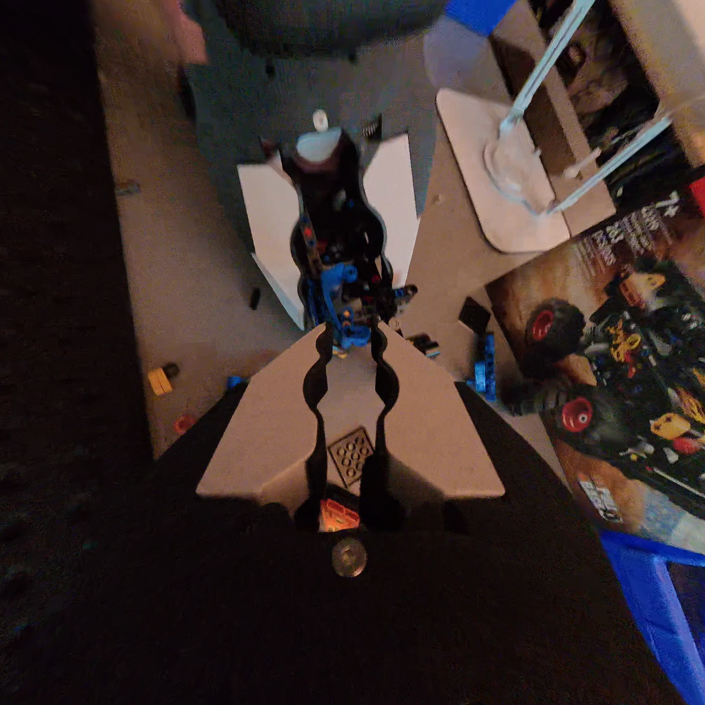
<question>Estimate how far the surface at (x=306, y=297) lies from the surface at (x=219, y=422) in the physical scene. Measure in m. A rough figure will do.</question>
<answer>It comes to 0.12 meters.</answer>
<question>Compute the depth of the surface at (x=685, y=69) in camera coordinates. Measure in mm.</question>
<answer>209 millimeters or so.</answer>
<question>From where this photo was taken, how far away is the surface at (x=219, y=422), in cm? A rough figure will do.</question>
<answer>About 8 centimeters from the camera.</answer>
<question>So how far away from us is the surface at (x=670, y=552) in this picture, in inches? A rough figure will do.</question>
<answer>About 9 inches.</answer>
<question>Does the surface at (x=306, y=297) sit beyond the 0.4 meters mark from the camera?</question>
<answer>No</answer>
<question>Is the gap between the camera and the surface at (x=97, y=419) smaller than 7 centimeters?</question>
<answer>No</answer>
